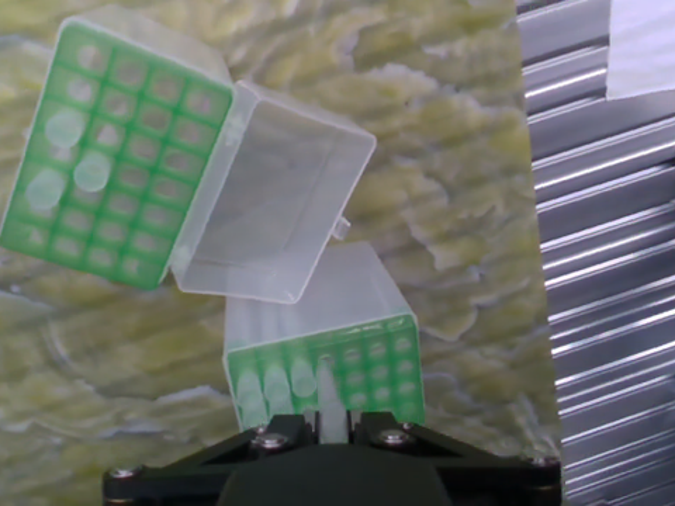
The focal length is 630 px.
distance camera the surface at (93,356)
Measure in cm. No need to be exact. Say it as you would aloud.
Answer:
Fifty-two centimetres
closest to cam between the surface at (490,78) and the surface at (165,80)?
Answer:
The surface at (165,80)
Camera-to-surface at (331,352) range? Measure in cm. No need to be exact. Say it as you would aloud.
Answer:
Forty centimetres
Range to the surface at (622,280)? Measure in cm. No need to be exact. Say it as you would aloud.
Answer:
Fifty-nine centimetres
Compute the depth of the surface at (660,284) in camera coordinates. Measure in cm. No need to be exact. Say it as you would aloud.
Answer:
Sixty centimetres
